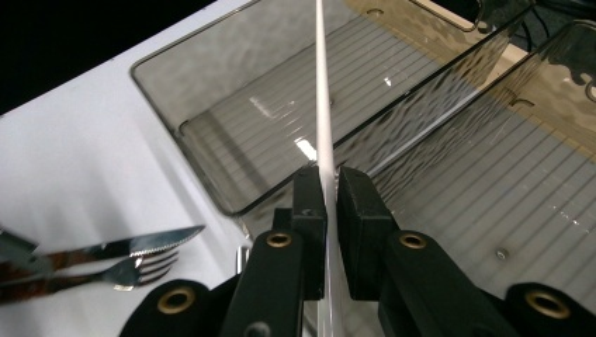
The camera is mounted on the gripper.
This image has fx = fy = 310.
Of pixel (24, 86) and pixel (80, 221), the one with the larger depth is pixel (24, 86).
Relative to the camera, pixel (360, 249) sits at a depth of 7.3 cm.
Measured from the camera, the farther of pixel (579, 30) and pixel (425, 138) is pixel (579, 30).
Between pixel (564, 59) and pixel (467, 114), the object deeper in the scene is pixel (564, 59).
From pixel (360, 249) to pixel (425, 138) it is 12.1 cm.
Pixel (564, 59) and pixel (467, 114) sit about 10.3 cm from each other.
